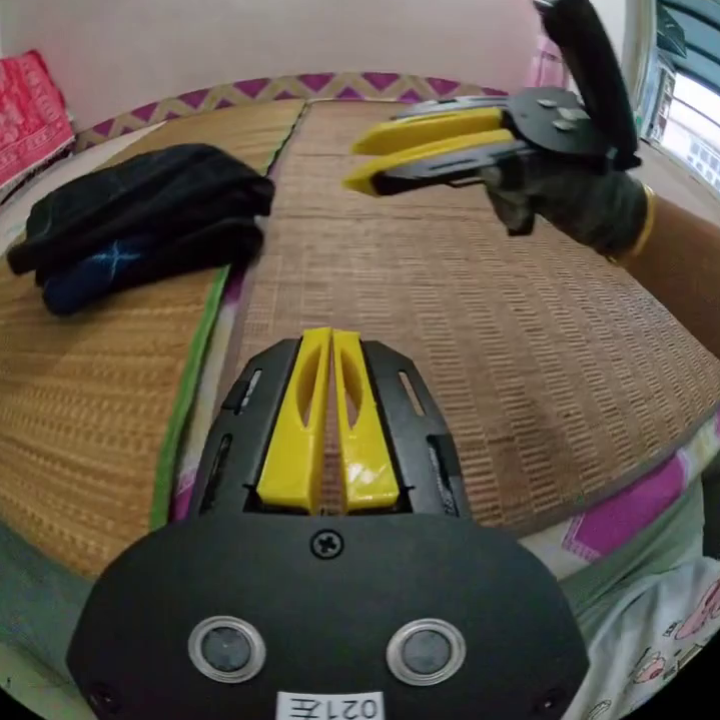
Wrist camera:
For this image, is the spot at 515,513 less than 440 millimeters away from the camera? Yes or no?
Yes

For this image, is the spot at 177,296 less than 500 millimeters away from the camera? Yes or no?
Yes

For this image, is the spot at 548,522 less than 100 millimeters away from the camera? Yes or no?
No

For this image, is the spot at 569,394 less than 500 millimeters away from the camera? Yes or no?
Yes

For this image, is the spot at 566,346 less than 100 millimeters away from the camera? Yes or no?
No

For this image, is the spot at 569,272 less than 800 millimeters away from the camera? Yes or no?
Yes

